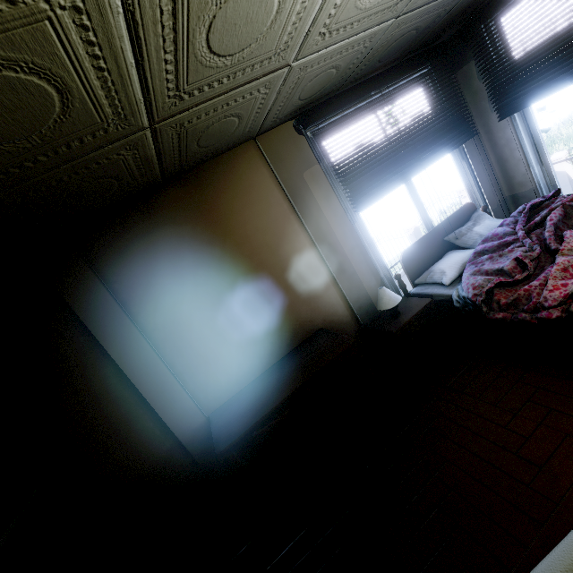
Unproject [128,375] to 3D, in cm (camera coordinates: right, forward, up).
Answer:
(-137, 248, -77)

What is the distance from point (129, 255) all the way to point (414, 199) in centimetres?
324

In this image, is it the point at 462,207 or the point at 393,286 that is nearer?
the point at 393,286

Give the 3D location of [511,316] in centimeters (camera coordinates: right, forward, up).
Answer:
(173, 220, -23)

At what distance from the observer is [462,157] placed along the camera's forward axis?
3.73 meters

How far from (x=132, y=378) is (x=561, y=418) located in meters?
3.18

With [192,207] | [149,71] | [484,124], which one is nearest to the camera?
[149,71]

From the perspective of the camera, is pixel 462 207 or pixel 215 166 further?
pixel 462 207

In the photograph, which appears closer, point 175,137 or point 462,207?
point 175,137

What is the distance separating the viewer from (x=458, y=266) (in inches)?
120

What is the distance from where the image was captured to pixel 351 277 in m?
3.24

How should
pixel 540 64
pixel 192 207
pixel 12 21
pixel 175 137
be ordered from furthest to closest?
pixel 540 64
pixel 192 207
pixel 175 137
pixel 12 21

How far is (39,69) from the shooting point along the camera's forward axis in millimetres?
928

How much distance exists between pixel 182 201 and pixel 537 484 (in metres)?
3.20

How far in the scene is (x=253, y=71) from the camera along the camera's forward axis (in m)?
1.68

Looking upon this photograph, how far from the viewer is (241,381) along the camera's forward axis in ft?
9.32

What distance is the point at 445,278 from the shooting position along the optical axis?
9.85 feet

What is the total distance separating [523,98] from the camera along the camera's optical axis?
3133 millimetres

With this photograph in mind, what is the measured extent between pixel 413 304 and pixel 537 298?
3.56ft

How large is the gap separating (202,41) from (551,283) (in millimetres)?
2528

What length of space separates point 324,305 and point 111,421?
225 cm

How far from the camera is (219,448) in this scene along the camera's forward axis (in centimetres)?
215

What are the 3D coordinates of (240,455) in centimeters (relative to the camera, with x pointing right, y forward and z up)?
(-38, 238, -140)
